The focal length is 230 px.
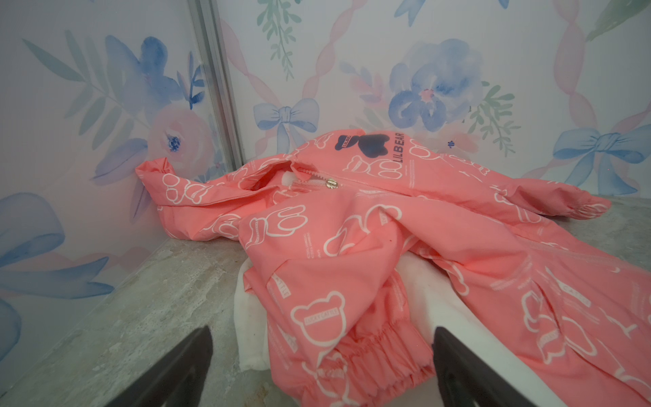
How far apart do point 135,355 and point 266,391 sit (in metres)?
0.120

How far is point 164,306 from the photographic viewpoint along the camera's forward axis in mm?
232

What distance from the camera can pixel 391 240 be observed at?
0.146m

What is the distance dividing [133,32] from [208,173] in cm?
22.8

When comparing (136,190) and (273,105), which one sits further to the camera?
(273,105)

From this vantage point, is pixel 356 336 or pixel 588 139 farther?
pixel 588 139

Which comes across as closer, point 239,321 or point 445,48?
point 239,321

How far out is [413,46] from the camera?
0.375 m

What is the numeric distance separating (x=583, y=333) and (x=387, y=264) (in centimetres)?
16.5

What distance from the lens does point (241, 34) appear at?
16.35 inches

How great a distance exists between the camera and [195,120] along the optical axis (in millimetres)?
421

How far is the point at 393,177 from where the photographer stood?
0.251 meters

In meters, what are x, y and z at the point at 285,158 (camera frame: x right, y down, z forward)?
(-0.041, -0.055, 0.267)

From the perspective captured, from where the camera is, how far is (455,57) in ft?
1.215

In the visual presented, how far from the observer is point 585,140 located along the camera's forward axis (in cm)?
39.0

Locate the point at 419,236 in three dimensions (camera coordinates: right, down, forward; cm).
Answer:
(6.6, 1.7, 15.2)

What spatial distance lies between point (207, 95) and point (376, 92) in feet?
1.070

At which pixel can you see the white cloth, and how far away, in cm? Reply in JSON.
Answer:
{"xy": [247, 317], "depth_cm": 19.4}
